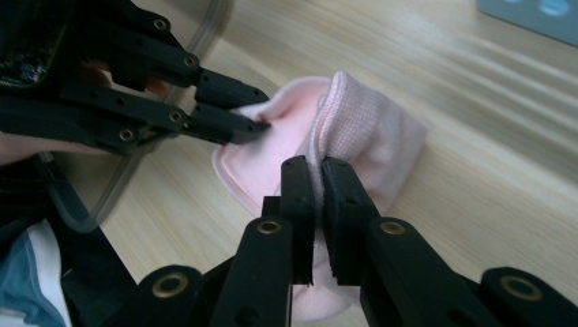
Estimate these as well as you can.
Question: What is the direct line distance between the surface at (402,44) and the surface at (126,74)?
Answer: About 14.0 cm

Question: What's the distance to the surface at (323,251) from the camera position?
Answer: About 9.5 cm

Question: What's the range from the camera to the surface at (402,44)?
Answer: About 14.9 cm

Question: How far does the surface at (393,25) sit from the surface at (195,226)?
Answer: About 16.6 cm

